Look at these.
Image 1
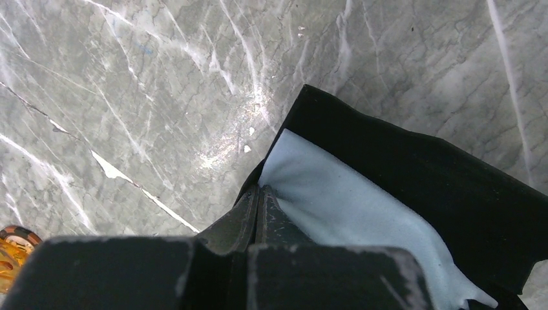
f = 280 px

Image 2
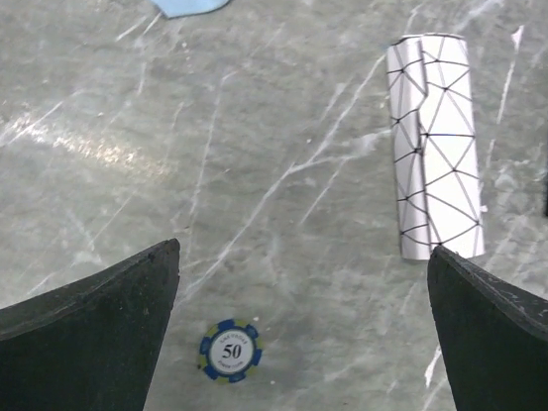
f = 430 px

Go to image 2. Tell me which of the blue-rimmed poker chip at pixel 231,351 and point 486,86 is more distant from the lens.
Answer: point 486,86
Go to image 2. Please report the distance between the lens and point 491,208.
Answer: approximately 34.5 centimetres
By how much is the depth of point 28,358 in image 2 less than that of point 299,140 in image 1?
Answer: 6.9 centimetres
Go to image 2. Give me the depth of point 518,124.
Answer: approximately 35.9 centimetres
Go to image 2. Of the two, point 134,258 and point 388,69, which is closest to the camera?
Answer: point 134,258
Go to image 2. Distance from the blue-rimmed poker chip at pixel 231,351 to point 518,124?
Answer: approximately 30.6 centimetres
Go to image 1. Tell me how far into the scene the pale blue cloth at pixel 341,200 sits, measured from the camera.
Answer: approximately 15.1 centimetres
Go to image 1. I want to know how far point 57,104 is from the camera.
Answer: approximately 16.1 centimetres
